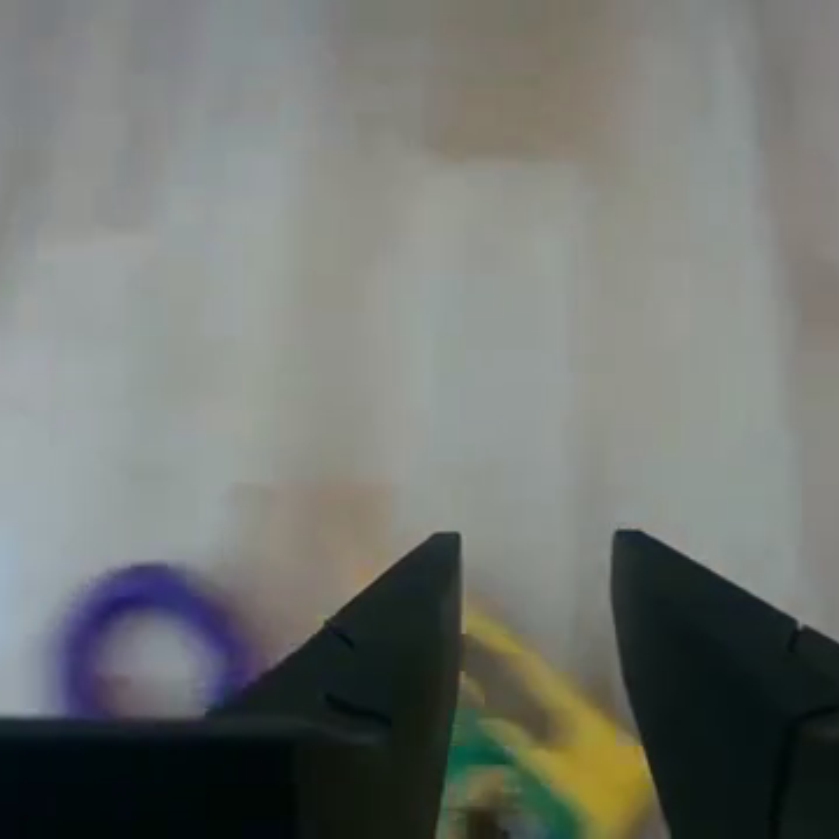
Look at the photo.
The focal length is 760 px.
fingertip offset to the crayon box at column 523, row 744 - left: 0.0 centimeters, down: 5.4 centimeters, forward: 2.2 centimeters
